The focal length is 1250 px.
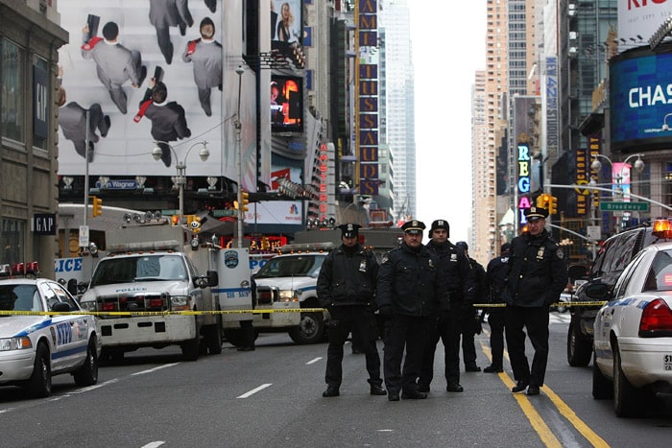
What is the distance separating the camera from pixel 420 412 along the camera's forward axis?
41.8ft

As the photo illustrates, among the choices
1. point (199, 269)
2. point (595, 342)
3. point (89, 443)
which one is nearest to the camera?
point (89, 443)

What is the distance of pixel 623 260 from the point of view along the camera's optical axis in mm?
17031

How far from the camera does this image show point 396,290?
46.4 feet

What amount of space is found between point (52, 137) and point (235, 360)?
64.4 ft

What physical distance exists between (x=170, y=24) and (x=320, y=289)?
65.3 metres

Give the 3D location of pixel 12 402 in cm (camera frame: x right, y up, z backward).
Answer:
(-411, -227, -1588)

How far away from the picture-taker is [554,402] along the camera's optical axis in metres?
13.6

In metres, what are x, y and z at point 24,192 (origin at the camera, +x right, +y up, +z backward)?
(-9.37, 0.95, -37.59)

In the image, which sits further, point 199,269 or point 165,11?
point 165,11

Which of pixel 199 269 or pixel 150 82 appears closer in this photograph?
pixel 199 269

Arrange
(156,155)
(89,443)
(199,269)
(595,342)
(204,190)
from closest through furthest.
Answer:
(89,443) → (595,342) → (199,269) → (156,155) → (204,190)

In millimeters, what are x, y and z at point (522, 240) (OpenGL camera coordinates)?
(2156, -188, -14422)

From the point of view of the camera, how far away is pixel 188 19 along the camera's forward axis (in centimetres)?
7781

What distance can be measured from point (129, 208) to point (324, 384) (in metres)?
62.2

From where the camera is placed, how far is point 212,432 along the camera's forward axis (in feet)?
38.0

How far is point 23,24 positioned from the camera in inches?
1481

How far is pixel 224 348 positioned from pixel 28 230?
11.6 metres

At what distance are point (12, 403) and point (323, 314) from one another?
13387 millimetres

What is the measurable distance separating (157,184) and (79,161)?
5.06 m

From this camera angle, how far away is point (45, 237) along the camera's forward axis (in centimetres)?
3975

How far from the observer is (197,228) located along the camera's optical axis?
44.5 meters

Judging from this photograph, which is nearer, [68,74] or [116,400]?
[116,400]
